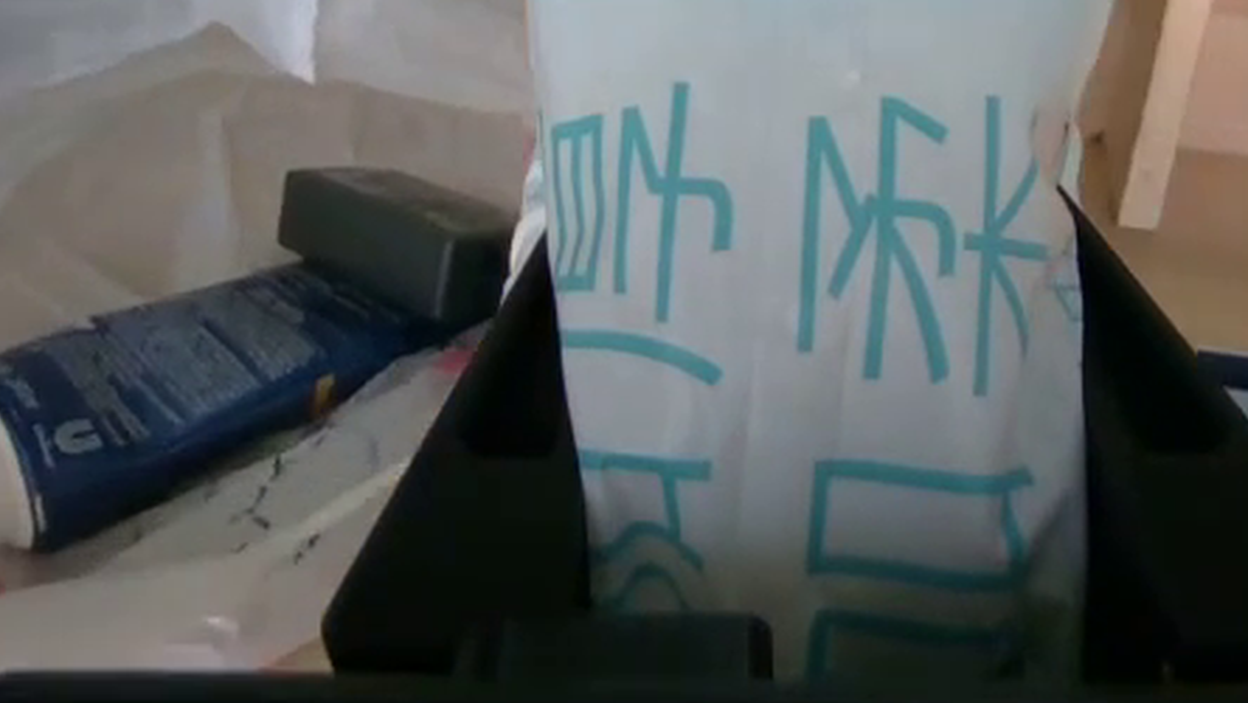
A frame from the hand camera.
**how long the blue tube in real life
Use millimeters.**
117

